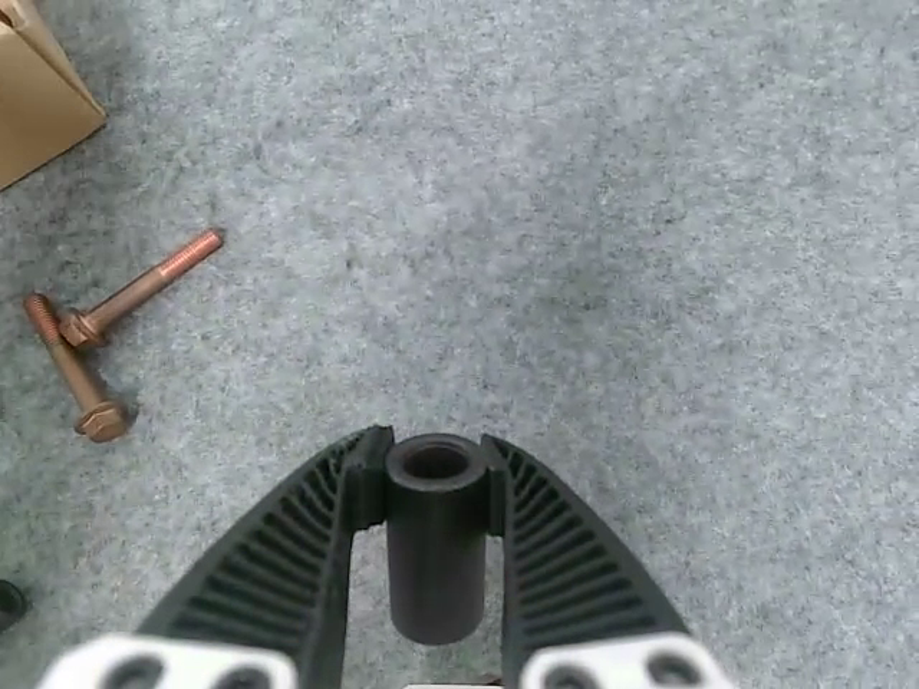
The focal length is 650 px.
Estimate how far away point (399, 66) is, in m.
0.316
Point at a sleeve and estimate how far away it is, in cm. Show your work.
Position in the image: (435, 561)
Edges: (439, 434), (439, 643)
Size in pixels = 643 - 434 = 209 px
Actual size ≈ 4.3 cm
Depth = focal length · actual size / size in pixels = 650 · 4.3 / 209 = 13.4 cm
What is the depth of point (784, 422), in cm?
27.5
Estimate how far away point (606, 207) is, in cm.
29.9
